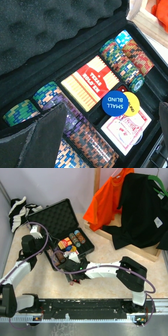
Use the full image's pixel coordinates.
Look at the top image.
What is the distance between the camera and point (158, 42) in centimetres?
41.6

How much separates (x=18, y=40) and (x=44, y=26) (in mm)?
40

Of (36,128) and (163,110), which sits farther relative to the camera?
(163,110)

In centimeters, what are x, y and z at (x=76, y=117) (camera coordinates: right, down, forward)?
(-1.0, 5.0, 24.2)

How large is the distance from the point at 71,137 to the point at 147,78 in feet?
0.725

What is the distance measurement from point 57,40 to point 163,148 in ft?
0.933

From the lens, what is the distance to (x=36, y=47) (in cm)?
24.2

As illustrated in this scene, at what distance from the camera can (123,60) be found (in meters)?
0.305

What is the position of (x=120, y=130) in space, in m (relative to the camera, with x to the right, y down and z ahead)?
(0.065, 0.081, 0.276)

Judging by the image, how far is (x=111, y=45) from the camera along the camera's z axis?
0.308 metres

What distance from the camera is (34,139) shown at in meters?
0.094

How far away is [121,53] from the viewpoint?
1.013ft

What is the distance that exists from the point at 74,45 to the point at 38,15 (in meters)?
0.066

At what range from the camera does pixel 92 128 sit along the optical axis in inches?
9.82

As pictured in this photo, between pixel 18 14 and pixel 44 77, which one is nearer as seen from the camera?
pixel 18 14

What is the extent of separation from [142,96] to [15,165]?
304mm

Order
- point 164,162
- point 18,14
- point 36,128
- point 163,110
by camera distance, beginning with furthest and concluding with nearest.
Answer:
point 164,162 > point 18,14 > point 163,110 > point 36,128

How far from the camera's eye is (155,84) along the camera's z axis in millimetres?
355

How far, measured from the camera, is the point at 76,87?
0.277 metres

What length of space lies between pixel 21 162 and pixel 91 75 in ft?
0.723

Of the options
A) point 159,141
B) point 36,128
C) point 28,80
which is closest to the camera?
point 36,128

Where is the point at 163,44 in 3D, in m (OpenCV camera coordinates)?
(0.219, -0.109, 0.411)
